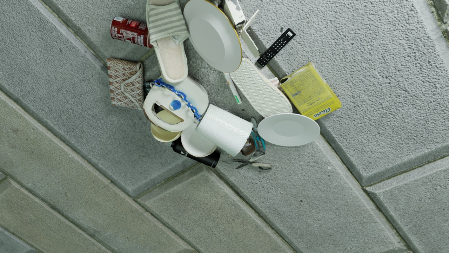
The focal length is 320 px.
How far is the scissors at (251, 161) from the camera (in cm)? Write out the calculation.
Edge pixels: (231, 160), (272, 168)
True size parallel to the image plane ≈ 16.0 cm
Size in the image = √((272 - 231)² + (168 - 160)²) = 42 px
Depth = focal length · true size / size in the image = 320 · 16.0 / 42 = 121.9 cm
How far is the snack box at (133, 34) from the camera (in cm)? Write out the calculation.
Edge pixels: (110, 26), (149, 36)
True size parallel to the image plane ≈ 12.1 cm
Size in the image = √((149 - 110)² + (36 - 26)²) = 40 px
Depth = focal length · true size / size in the image = 320 · 12.1 / 40 = 96.8 cm
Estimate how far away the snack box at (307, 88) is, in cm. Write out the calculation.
Edge pixels: (293, 71), (325, 115)
True size parallel to the image plane ≈ 17.2 cm
Size in the image = √((325 - 293)² + (115 - 71)²) = 54 px
Depth = focal length · true size / size in the image = 320 · 17.2 / 54 = 101.9 cm
